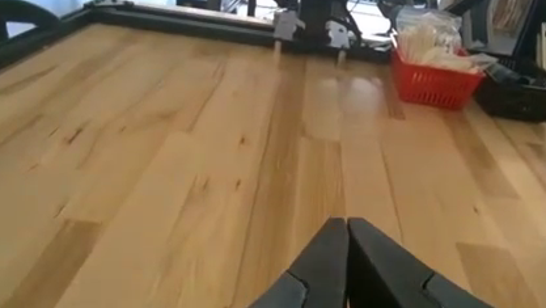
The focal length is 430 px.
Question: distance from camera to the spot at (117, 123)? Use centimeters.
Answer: Approx. 45.1 centimeters

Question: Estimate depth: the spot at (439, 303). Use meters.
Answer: Approx. 0.060 meters

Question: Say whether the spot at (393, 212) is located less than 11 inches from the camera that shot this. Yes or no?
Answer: No

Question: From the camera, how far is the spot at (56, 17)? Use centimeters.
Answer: Approx. 63.3 centimeters

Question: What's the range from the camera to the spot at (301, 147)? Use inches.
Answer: Approx. 17.5 inches

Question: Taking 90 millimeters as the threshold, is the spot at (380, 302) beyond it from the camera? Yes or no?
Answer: No

